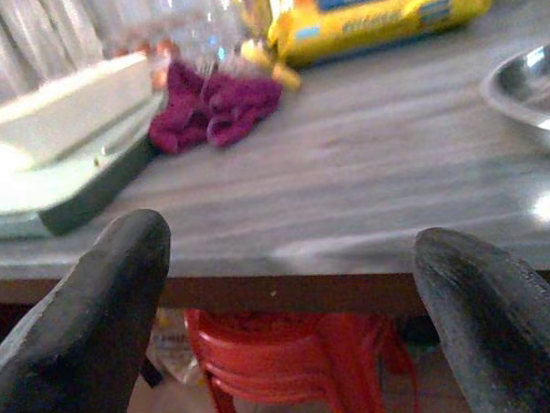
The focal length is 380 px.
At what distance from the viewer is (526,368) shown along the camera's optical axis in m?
0.06

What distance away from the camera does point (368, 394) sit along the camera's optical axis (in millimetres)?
495

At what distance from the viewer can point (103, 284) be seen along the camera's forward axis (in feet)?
0.21

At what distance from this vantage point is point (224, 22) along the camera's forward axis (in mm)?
702

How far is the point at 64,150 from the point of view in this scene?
351mm

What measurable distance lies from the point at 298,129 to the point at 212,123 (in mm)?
74

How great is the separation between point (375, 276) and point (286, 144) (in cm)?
14.4

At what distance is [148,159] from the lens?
336 millimetres

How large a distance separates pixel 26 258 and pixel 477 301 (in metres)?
0.28

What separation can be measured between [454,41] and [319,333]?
1.162ft

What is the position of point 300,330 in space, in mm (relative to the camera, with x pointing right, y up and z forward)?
(31, -151, 459)

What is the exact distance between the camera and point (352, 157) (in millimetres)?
244

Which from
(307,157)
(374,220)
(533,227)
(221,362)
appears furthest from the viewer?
(221,362)

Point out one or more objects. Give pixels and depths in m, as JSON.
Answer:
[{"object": "red stool", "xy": [275, 357], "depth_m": 0.464}]

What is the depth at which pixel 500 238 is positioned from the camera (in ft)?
0.51

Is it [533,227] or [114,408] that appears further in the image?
[533,227]

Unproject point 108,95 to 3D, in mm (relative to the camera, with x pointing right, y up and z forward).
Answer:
(-175, 117, 396)

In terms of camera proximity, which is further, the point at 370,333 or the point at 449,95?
the point at 370,333
